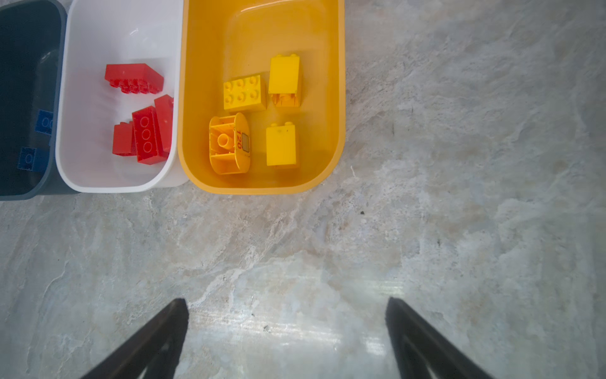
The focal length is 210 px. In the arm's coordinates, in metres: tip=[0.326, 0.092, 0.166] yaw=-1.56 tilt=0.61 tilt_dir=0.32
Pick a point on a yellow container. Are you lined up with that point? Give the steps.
Yellow container: pixel (236, 33)
Where the gripper would land, going straight down: (314, 251)
Error right in the picture ≈ -0.095 m
Error up in the picture ≈ 0.260 m
Picture right, in the arm's axes = (cos(yaw), sin(yaw)) = (cos(-1.56), sin(-1.56)) = (0.011, -1.000)
Picture up, in the arm's axes = (-sin(yaw), cos(yaw)) = (1.000, 0.011)
Move = error right × picture right + error up × picture up = -0.095 × (0.011, -1.000) + 0.260 × (1.000, 0.011) = (0.259, 0.098) m
New position = tip + move = (0.326, 0.092) + (0.259, 0.098) = (0.585, 0.190) m
Length of the move = √(0.259² + 0.098²) = 0.277 m
Lined up (within 0.02 m)? 0.277 ≥ 0.02, so no
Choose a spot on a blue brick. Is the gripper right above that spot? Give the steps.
Blue brick: pixel (45, 116)
Where the gripper would land, going straight down: (314, 251)
Error right in the picture ≈ -0.393 m
Error up in the picture ≈ 0.177 m
Picture right, in the arm's axes = (cos(yaw), sin(yaw)) = (cos(-1.56), sin(-1.56)) = (0.011, -1.000)
Picture up, in the arm's axes = (-sin(yaw), cos(yaw)) = (1.000, 0.011)
Move = error right × picture right + error up × picture up = -0.393 × (0.011, -1.000) + 0.177 × (1.000, 0.011) = (0.173, 0.395) m
New position = tip + move = (0.326, 0.092) + (0.173, 0.395) = (0.499, 0.487) m
Length of the move = √(0.173² + 0.395²) = 0.431 m
Lined up (within 0.02 m)? 0.431 ≥ 0.02, so no
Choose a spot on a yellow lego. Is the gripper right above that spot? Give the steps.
Yellow lego: pixel (285, 69)
Where the gripper would land, going straight down: (314, 251)
Error right in the picture ≈ -0.025 m
Error up in the picture ≈ 0.184 m
Picture right, in the arm's axes = (cos(yaw), sin(yaw)) = (cos(-1.56), sin(-1.56)) = (0.011, -1.000)
Picture up, in the arm's axes = (-sin(yaw), cos(yaw)) = (1.000, 0.011)
Move = error right × picture right + error up × picture up = -0.025 × (0.011, -1.000) + 0.184 × (1.000, 0.011) = (0.184, 0.027) m
New position = tip + move = (0.326, 0.092) + (0.184, 0.027) = (0.510, 0.119) m
Length of the move = √(0.184² + 0.027²) = 0.186 m
Lined up (within 0.02 m)? 0.186 ≥ 0.02, so no
